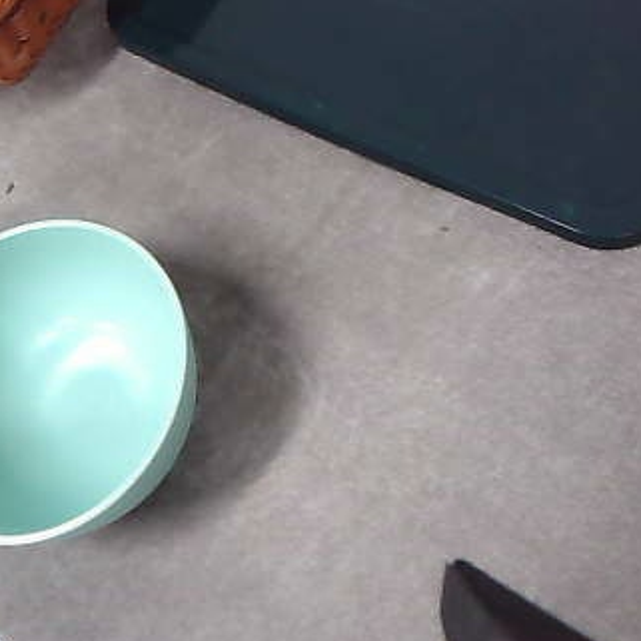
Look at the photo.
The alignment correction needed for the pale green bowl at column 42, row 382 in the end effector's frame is 6.1 cm left and 6.4 cm down.
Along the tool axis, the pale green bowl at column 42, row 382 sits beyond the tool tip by 24.0 cm.
